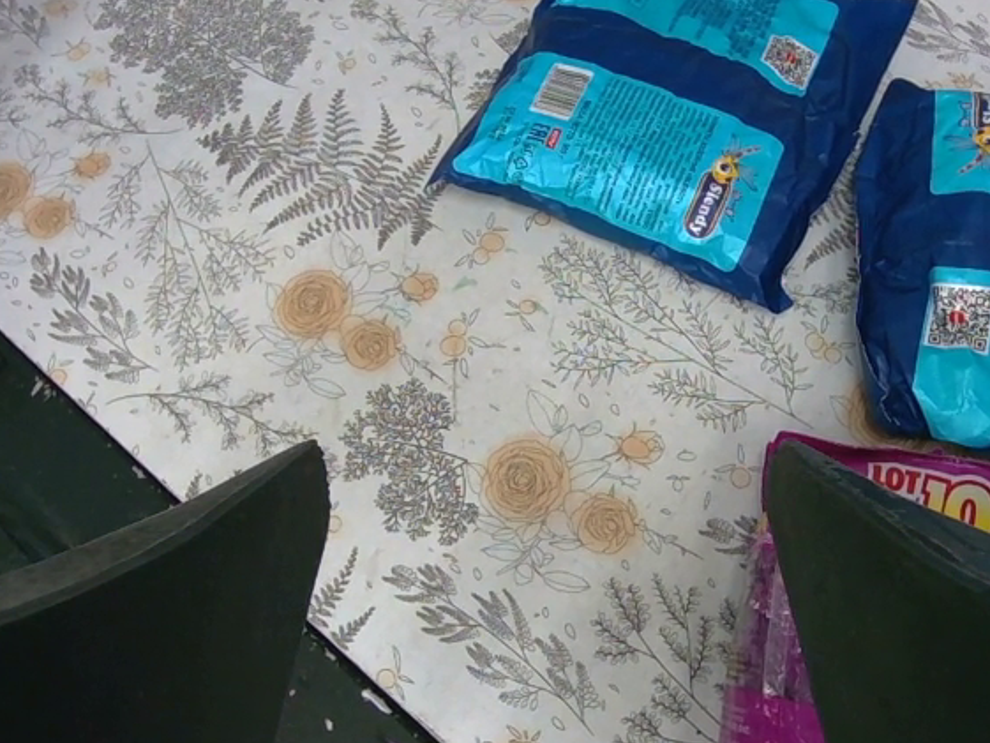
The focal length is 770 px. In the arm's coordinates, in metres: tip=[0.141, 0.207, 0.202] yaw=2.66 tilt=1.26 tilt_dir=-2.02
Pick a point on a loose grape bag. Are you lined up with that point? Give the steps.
Loose grape bag: pixel (800, 736)
Spot straight below the gripper: (593, 577)
Offset right in the picture ≈ 0.070 m
Offset up in the picture ≈ -0.059 m
Picture right, in the arm's axes = (cos(yaw), sin(yaw)) = (cos(2.66), sin(2.66)) = (-0.886, 0.463)
Picture up, in the arm's axes = (-sin(yaw), cos(yaw)) = (-0.463, -0.886)
Move = offset right × picture right + offset up × picture up = 0.070 × (-0.886, 0.463) + (-0.059) × (-0.463, -0.886) = (-0.035, 0.085) m
New position = tip + move = (0.141, 0.207) + (-0.035, 0.085) = (0.106, 0.292) m
Distance to move = √((-0.035)² + 0.085²) = 0.092 m
Lined up (within 0.02 m)? 0.092 ≥ 0.02, so no
